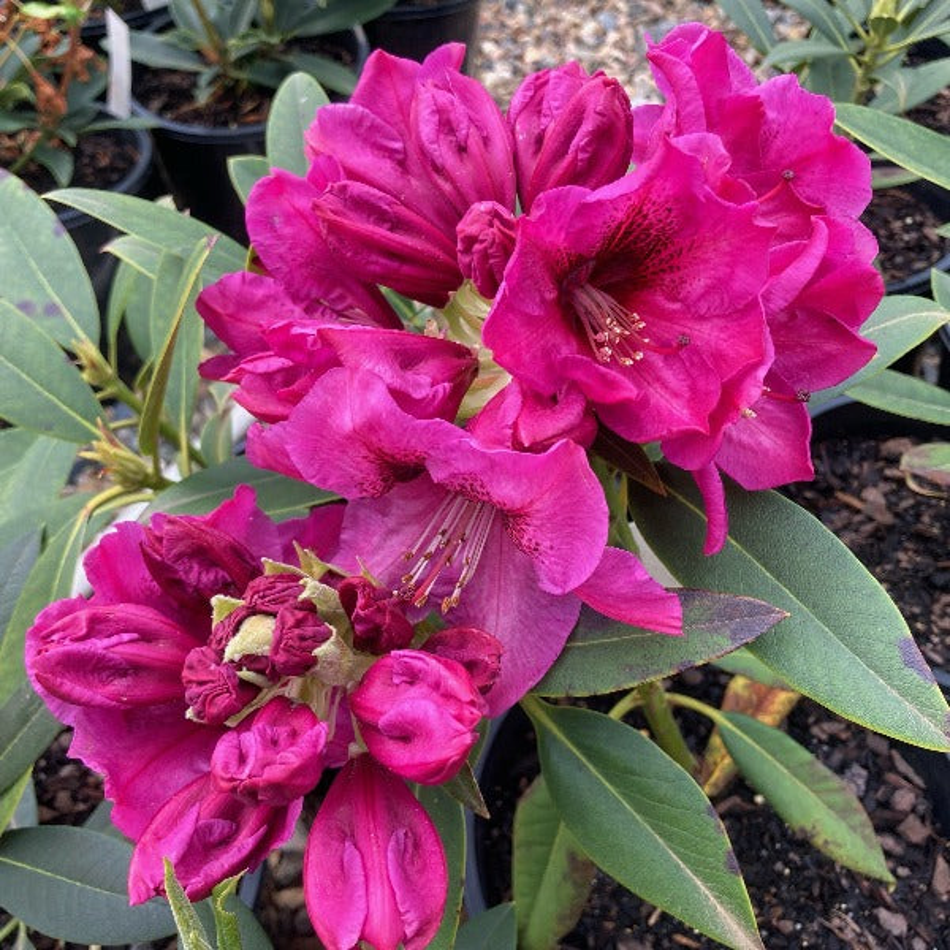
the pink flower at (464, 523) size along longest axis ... 10.0cm
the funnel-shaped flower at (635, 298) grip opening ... 6.6cm
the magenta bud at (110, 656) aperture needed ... 2.2cm
